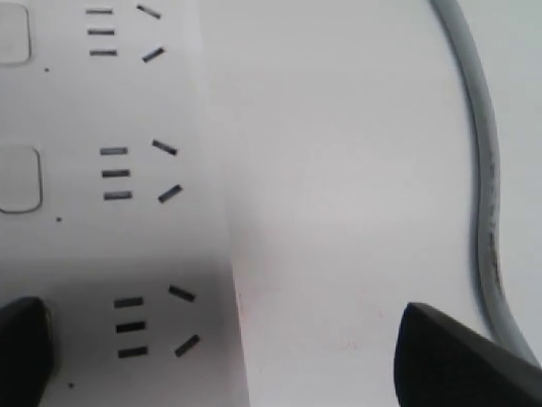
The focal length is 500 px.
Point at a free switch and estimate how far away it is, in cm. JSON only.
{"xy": [16, 180], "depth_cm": 12.2}
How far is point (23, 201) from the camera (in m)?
0.12
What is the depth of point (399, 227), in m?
0.18
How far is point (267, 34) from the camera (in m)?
0.18
